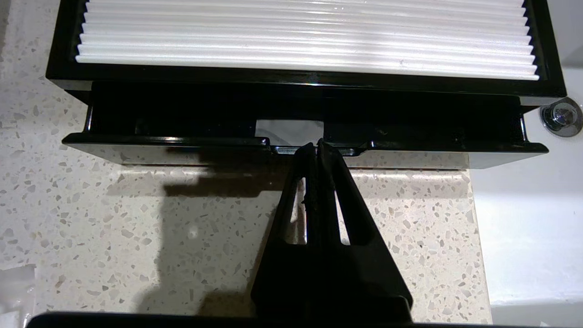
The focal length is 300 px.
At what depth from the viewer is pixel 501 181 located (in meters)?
0.320

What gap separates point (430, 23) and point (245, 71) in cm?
8.3

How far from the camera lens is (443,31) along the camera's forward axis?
0.418 feet

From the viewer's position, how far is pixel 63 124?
6.79 inches

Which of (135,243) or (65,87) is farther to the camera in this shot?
(135,243)

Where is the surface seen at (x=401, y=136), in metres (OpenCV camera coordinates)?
(0.061, -0.017, 0.167)

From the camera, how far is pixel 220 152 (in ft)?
0.431

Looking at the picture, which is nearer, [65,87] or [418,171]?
[65,87]

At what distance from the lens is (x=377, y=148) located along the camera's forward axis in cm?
12.5

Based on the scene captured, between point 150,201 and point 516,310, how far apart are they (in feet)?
1.113

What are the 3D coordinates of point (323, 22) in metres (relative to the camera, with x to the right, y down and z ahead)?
(0.013, -0.061, 0.124)

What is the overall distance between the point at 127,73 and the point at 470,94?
13.6cm

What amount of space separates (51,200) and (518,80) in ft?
0.780

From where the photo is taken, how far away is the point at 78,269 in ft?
0.514

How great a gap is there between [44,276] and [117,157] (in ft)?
0.256

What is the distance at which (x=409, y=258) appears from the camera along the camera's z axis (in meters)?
0.170

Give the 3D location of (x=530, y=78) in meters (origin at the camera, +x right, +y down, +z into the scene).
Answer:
(0.101, -0.038, 0.126)

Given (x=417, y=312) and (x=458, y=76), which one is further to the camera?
(x=417, y=312)

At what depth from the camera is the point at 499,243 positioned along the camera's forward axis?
0.303 metres

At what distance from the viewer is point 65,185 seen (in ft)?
0.542

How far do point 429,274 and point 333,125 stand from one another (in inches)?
3.97
